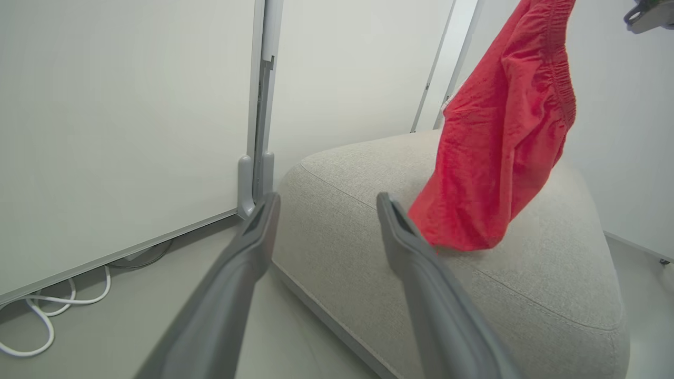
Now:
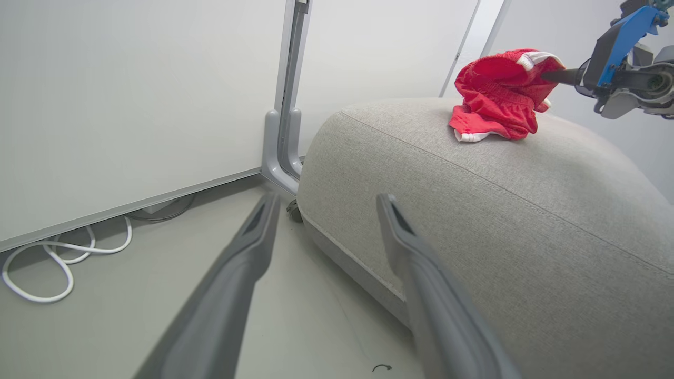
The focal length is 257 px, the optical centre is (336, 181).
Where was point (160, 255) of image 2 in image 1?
[137, 303]
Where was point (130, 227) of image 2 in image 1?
[109, 276]
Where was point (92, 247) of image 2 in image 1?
[73, 299]
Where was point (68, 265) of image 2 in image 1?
[49, 318]
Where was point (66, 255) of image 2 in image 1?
[47, 307]
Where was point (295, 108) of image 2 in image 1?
[267, 152]
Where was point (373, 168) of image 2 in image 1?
[324, 219]
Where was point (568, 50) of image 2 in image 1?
hidden
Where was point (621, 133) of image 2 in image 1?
[583, 154]
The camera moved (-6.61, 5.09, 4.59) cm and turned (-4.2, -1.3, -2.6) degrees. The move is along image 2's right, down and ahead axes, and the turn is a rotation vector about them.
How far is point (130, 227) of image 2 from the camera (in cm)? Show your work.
Match in image 1: (109, 276)
Lens distortion: too large to triangulate
Depth by eye ≈ 53.2 cm
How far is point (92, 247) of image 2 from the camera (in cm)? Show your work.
Match in image 1: (73, 299)
Lens distortion: too large to triangulate
Depth by eye ≈ 47.4 cm
